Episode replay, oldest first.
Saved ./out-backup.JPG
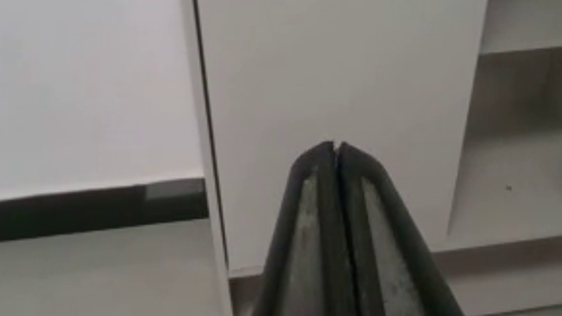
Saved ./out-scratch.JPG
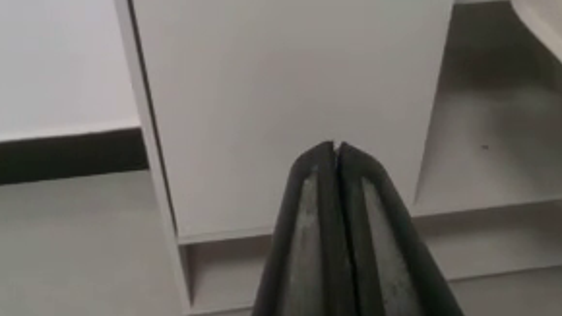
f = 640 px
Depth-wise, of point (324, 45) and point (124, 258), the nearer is point (324, 45).
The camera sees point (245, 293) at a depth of 656 mm.
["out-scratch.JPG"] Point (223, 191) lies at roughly 527 mm from the camera.
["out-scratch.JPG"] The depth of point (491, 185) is 616 mm.
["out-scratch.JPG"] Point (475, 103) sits 688 mm from the camera.
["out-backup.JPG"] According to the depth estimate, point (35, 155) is 761 mm from the camera.
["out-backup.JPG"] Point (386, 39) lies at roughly 489 mm from the camera.
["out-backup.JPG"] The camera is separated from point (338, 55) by 489 mm.
